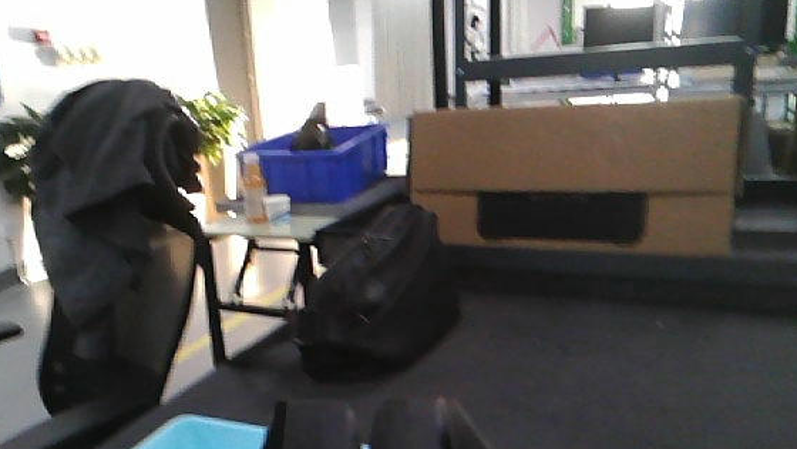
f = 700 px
farthest of the cardboard box at column 662, row 151 and the blue bin at column 333, row 174	the blue bin
the cardboard box at column 662, row 151 longest dimension	0.46 meters
real distance the cardboard box at column 662, row 151 to the blue bin at column 333, row 174	0.95 meters
the cardboard box at column 662, row 151 measured width	0.21 meters
